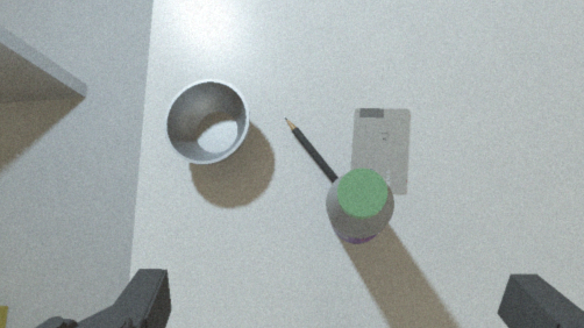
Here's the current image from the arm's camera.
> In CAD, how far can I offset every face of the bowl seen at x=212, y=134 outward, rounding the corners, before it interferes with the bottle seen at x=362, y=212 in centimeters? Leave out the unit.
10.4
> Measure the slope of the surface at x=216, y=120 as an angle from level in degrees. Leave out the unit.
0
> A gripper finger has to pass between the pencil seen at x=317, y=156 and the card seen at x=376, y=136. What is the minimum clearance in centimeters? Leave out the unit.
0.5
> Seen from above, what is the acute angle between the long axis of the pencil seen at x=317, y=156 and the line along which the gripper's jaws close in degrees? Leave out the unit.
53
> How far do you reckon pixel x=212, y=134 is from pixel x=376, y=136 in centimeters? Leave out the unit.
17.1
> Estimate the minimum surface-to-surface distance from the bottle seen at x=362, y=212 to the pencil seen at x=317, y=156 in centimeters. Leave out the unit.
0.8
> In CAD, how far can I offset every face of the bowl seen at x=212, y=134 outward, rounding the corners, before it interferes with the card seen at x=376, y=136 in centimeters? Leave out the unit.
10.4
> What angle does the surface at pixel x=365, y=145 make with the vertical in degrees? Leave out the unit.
90
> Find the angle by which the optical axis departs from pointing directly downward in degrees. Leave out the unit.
17
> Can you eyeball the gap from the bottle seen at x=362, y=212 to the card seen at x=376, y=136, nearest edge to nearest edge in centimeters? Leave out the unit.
0.4
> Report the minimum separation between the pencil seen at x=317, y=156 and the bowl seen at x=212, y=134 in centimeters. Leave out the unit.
3.8
